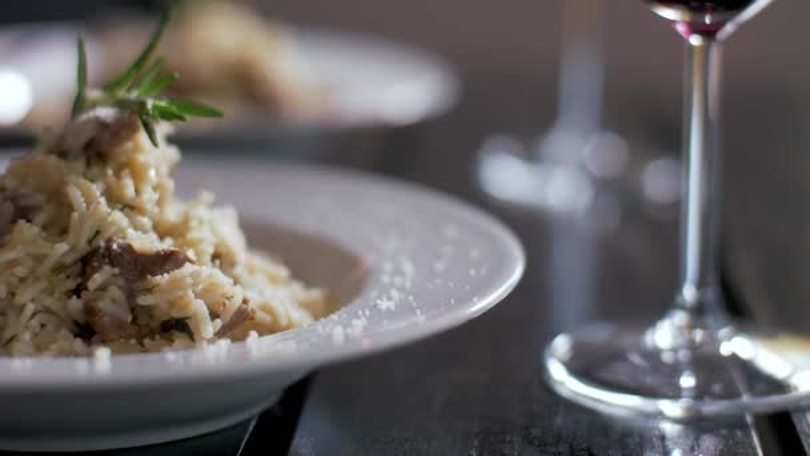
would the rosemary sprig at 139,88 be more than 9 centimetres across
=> no
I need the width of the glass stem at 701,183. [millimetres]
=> ~10 millimetres
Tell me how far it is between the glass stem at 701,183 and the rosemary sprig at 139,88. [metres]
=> ~0.16 metres
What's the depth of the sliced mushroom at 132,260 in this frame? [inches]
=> ~19 inches
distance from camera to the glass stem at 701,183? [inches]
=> ~21 inches
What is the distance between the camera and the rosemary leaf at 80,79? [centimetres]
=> ~52 centimetres
